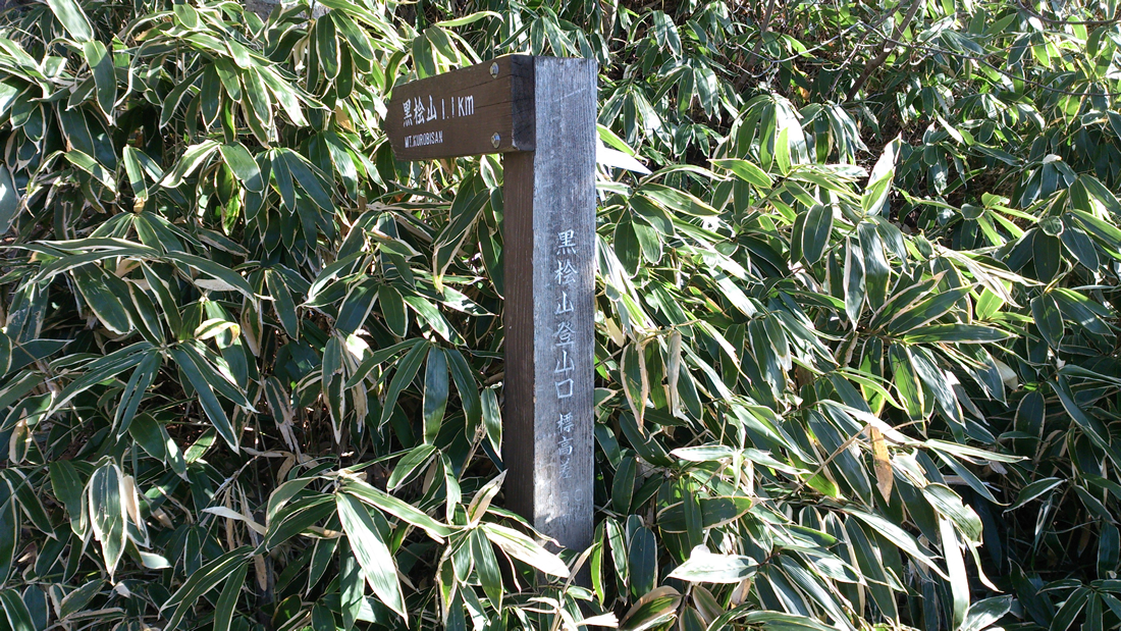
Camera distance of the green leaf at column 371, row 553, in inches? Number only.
69.5
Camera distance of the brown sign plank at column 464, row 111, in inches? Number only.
80.1
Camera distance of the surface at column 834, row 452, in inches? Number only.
82.4
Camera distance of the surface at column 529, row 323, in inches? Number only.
78.8
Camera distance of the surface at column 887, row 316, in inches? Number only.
93.3
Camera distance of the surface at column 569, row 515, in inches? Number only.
83.4
